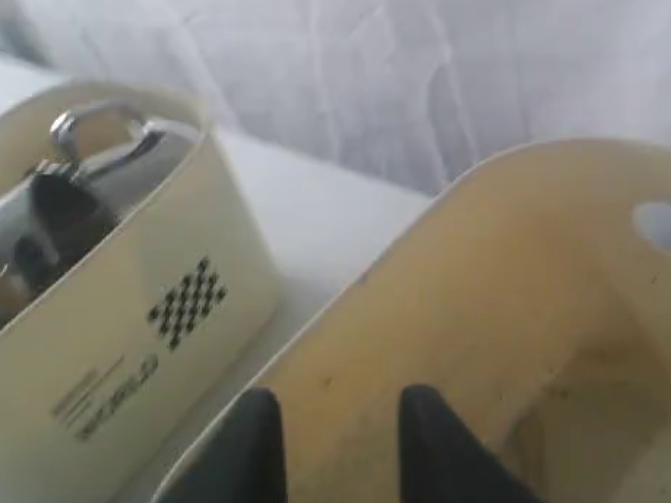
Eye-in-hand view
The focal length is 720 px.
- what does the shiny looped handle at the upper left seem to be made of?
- metal
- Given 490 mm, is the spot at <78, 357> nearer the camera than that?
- Yes
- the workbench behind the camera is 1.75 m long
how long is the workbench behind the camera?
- the workbench behind the camera is 1.75 m long.
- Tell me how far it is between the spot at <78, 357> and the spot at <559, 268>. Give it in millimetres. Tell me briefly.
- roughly 233 mm
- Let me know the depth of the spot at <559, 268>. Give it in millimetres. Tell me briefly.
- Estimated at 345 mm.
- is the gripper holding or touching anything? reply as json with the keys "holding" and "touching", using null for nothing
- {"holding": null, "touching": null}
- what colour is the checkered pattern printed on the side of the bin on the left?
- black on cream
